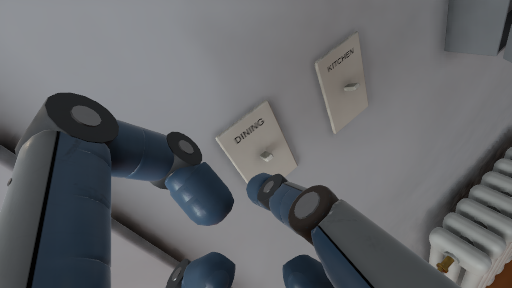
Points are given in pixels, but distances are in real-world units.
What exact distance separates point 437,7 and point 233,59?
0.331 meters

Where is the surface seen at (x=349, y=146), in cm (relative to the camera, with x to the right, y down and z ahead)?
(14.6, 0.4, 38.1)

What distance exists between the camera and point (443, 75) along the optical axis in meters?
0.441

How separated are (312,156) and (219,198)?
257 mm

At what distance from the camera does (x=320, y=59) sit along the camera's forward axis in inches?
10.86

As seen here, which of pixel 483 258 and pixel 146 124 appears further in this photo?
pixel 483 258

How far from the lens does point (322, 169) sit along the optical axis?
36.9 cm

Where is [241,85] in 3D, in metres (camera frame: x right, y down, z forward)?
(-0.014, -0.058, 0.243)

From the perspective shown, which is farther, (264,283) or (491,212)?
(491,212)

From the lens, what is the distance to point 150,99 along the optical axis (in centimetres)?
20.5

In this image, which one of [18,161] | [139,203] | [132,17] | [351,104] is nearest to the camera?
[18,161]

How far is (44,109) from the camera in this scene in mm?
70

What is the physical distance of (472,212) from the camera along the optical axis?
2.145 ft

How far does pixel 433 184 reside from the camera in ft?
2.136

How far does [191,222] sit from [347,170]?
0.862 feet

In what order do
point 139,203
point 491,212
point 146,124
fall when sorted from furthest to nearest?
point 491,212, point 139,203, point 146,124

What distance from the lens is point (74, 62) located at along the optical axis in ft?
0.558

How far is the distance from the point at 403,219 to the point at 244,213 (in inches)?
20.73

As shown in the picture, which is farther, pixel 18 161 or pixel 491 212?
pixel 491 212

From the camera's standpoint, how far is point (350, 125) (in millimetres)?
361

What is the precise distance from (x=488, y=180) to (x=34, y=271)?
37.74 inches

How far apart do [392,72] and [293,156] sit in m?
0.200

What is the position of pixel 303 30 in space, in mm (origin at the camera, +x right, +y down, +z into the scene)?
(49, -118, 254)
